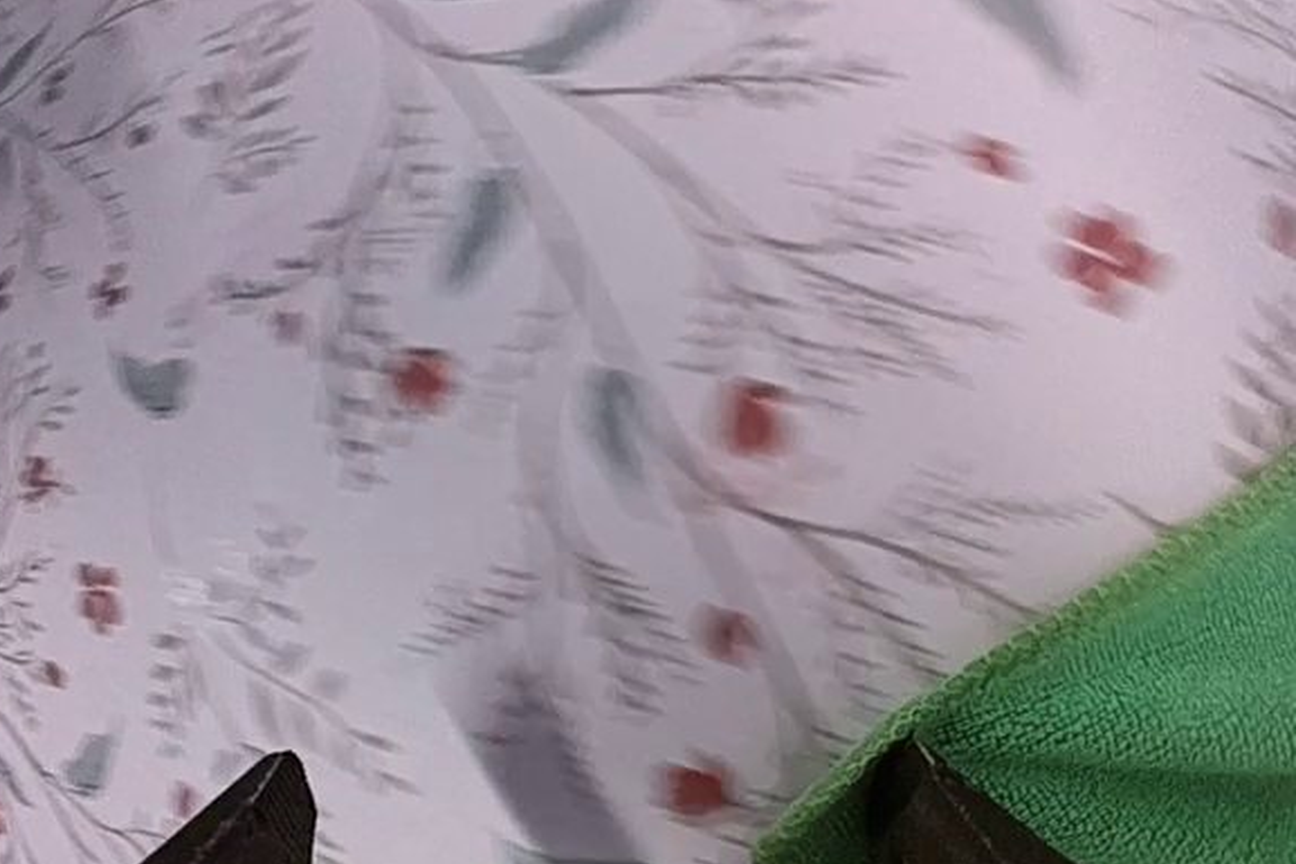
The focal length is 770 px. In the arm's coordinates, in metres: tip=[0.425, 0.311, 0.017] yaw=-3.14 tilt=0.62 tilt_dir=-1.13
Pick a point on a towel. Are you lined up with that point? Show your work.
Towel: pixel (1128, 728)
Spot straight below the gripper: (610, 769)
Gap right in the image ≈ 0.074 m
Gap up in the image ≈ 0.006 m
Image right, in the arm's axes = (cos(yaw), sin(yaw)) = (cos(-3.14), sin(-3.14)) = (-1.000, -0.002)
Image up, in the arm's axes = (-sin(yaw), cos(yaw)) = (0.002, -1.000)
Move = gap right * image right + gap up * image up = 0.074 * (-1.000, -0.002) + 0.006 * (0.002, -1.000) = (-0.074, -0.006) m
New position = tip + move = (0.425, 0.311) + (-0.074, -0.006) = (0.351, 0.305) m
Length of the move = sqrt((-0.074)^2 + (-0.006)^2) = 0.074 m
Lined up (within 0.02 m)? 0.074 >= 0.02, so no
